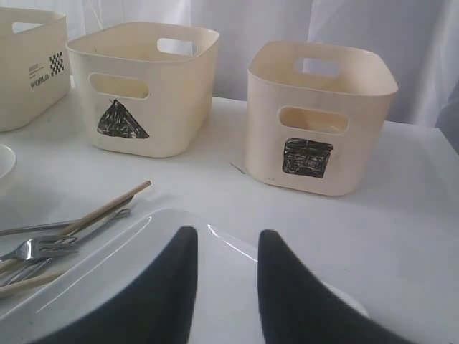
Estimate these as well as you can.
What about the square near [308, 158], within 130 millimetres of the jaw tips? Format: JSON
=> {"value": false}
